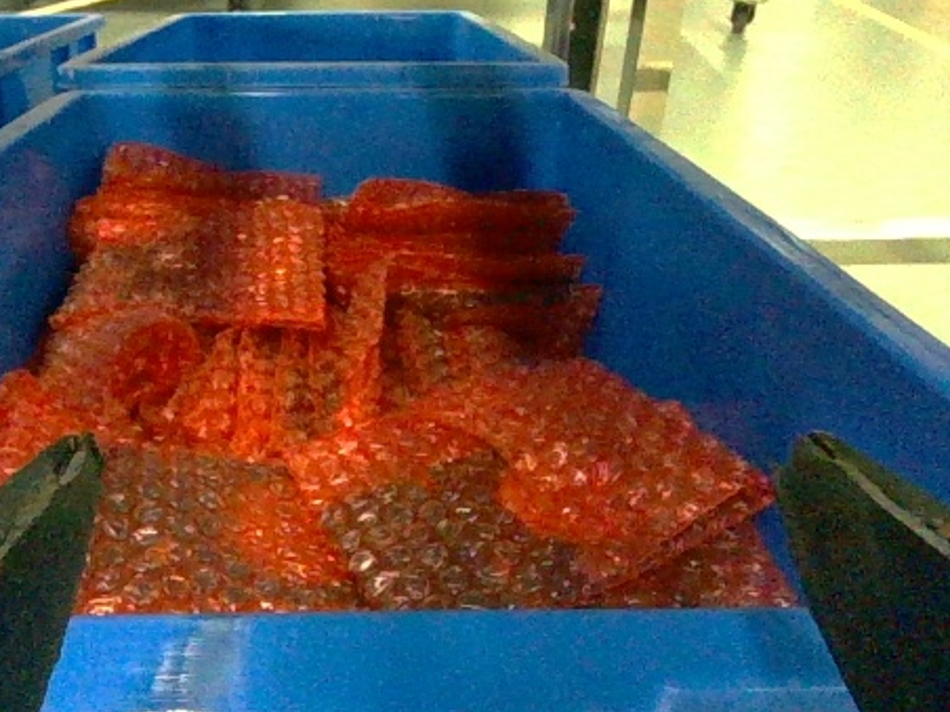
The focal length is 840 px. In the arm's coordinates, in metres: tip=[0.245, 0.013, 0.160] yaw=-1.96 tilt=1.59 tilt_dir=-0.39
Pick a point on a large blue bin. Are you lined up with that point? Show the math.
Large blue bin: at (494, 692)
Spot straight below the gripper: (417, 699)
Gap right in the image ~ 0.011 m
Gap up in the image ~ 0.001 m
Image right, in the arm's axes = (cos(yaw), sin(yaw)) = (cos(-1.96), sin(-1.96)) = (-0.379, -0.925)
Image up, in the arm's axes = (-sin(yaw), cos(yaw)) = (0.925, -0.379)
Move = gap right * image right + gap up * image up = 0.011 * (-0.379, -0.925) + 0.001 * (0.925, -0.379) = (-0.003, -0.011) m
Target = tip + move = (0.245, 0.013) + (-0.003, -0.011) = (0.242, 0.002) m
Distance to move = sqrt((-0.003)**2 + (-0.011)**2) = 0.011 m
Lined up (within 0.02 m)? 0.011 < 0.02, so yes
